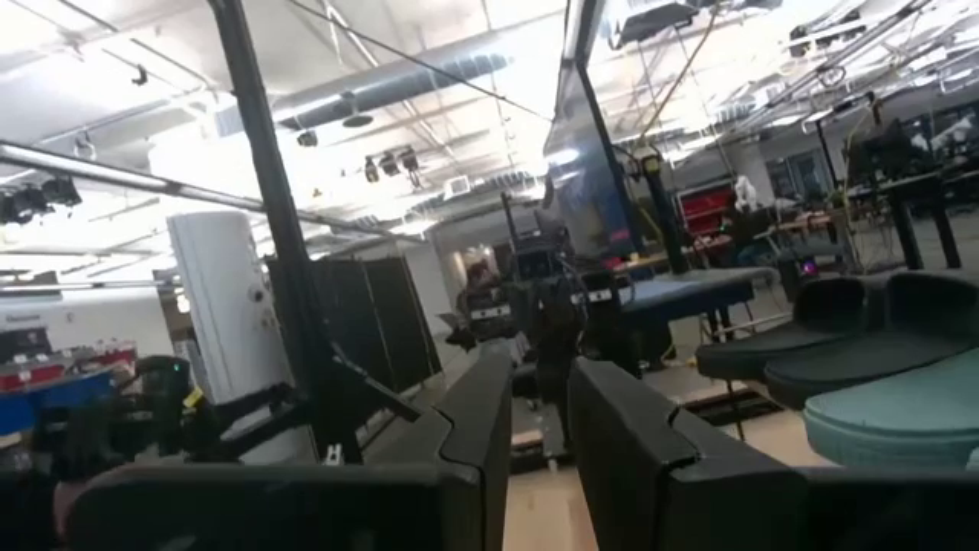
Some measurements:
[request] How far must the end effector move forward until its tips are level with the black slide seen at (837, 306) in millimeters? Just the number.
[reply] 303
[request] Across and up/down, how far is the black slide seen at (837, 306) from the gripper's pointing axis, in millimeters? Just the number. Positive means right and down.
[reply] (294, 122)
